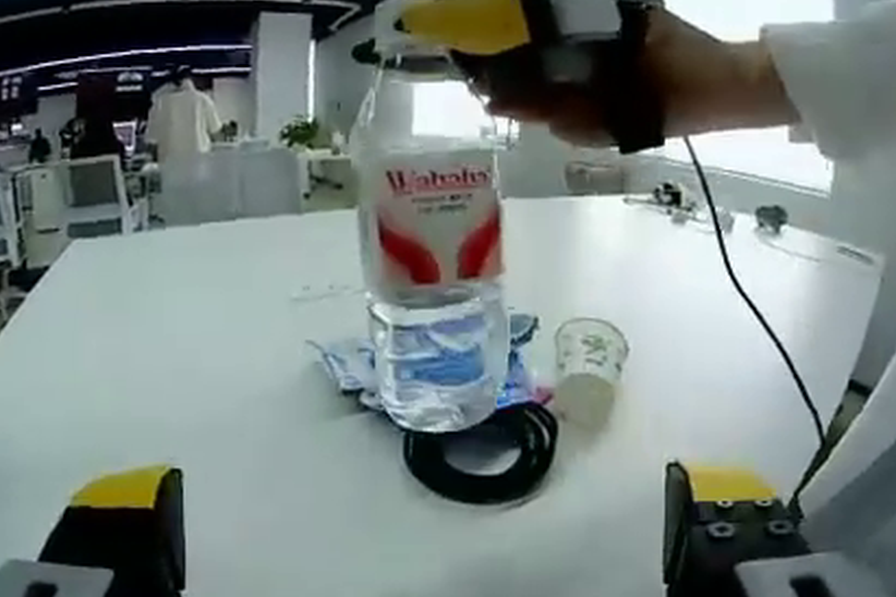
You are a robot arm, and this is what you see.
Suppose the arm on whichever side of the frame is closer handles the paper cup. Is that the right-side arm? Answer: yes
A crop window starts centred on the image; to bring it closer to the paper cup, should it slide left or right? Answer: right
